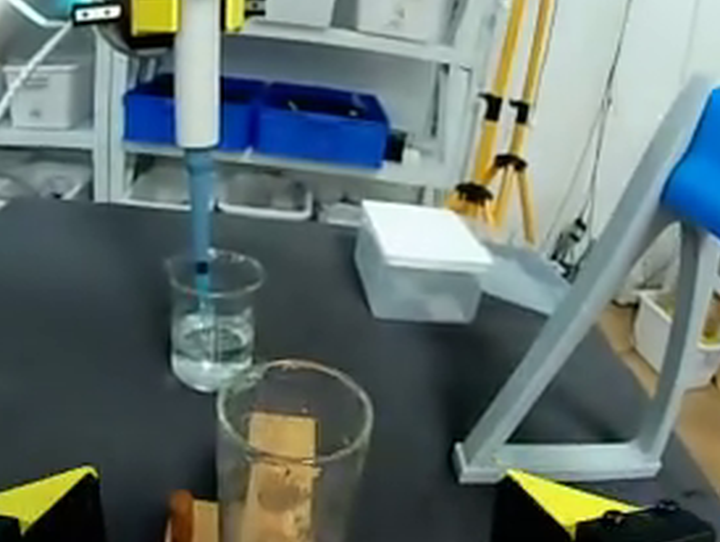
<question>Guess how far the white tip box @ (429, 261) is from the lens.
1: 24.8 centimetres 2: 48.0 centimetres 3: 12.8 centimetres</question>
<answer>2: 48.0 centimetres</answer>
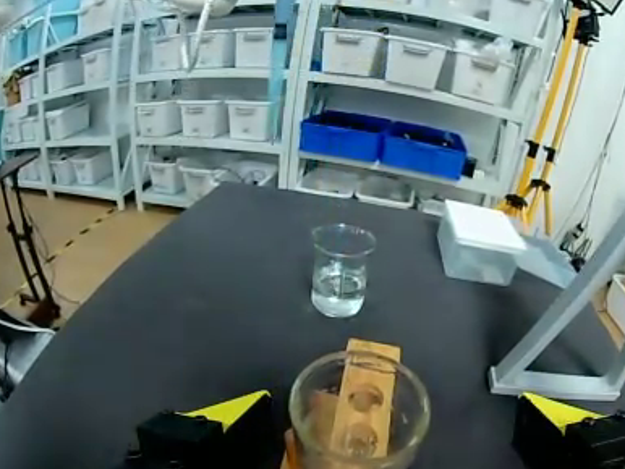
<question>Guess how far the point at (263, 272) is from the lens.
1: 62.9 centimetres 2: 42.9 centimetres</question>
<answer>2: 42.9 centimetres</answer>
